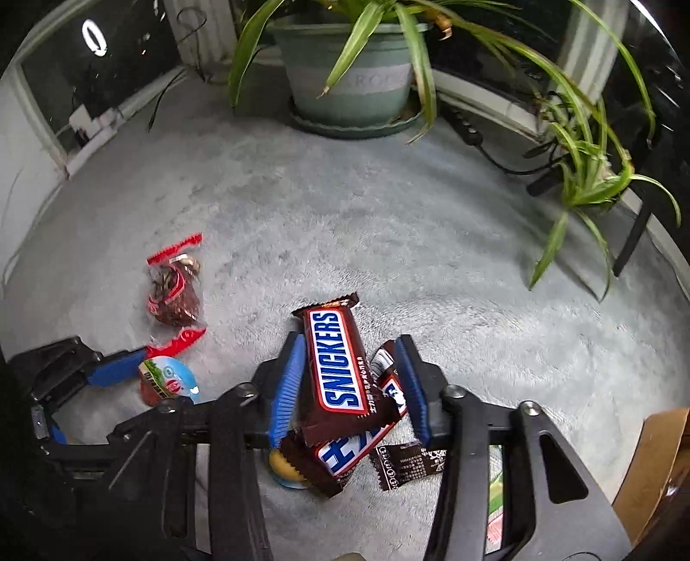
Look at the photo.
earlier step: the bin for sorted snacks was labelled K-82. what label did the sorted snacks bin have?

the bin was labelled K-82.

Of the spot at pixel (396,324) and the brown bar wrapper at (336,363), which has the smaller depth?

the brown bar wrapper at (336,363)

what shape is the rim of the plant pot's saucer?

it's round.

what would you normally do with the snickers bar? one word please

eat

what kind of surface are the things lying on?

a mottled grey surface

